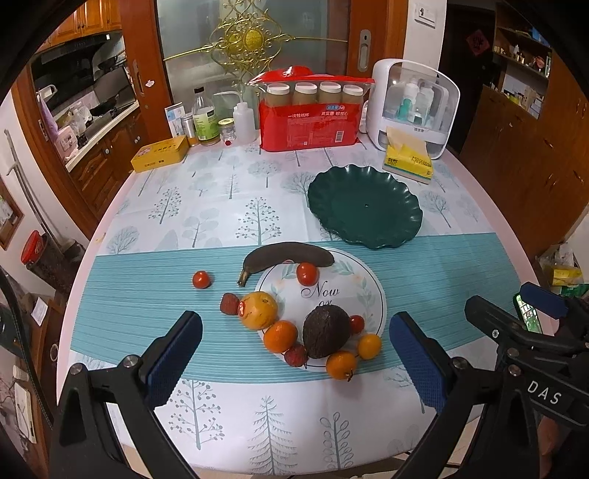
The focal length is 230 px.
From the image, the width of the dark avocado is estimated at 6 centimeters.
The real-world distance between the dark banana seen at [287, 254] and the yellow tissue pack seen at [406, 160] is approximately 40 centimeters.
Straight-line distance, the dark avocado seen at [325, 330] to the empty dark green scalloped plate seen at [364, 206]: 29 centimeters.
